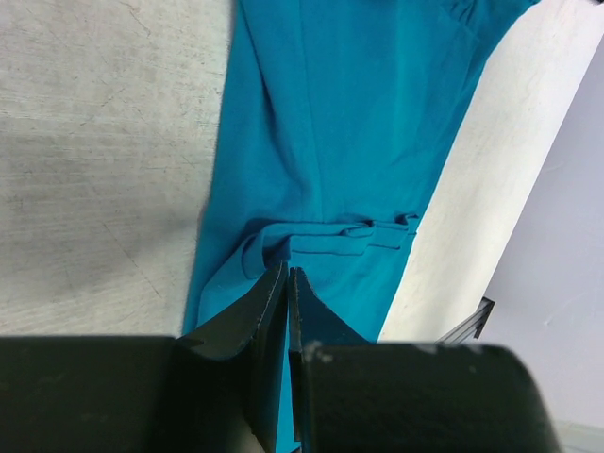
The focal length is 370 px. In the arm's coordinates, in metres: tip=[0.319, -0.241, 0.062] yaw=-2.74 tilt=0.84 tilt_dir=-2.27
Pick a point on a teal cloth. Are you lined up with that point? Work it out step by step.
Teal cloth: pixel (349, 93)
Where the gripper would land if lowered vertically: (232, 235)
Gap right in the image ~ 0.075 m
Gap up in the image ~ 0.055 m
Image right, in the arm's axes = (cos(yaw), sin(yaw)) = (cos(-2.74), sin(-2.74)) = (-0.920, -0.391)
Image up, in the arm's axes = (-sin(yaw), cos(yaw)) = (0.391, -0.920)
Move = gap right * image right + gap up * image up = 0.075 * (-0.920, -0.391) + 0.055 * (0.391, -0.920) = (-0.047, -0.080) m
Goal = tip + move = (0.319, -0.241) + (-0.047, -0.080) = (0.272, -0.321) m
Length of the move = sqrt((-0.047)**2 + (-0.080)**2) = 0.093 m
Lined up (within 0.02 m)? 0.093 >= 0.02, so no
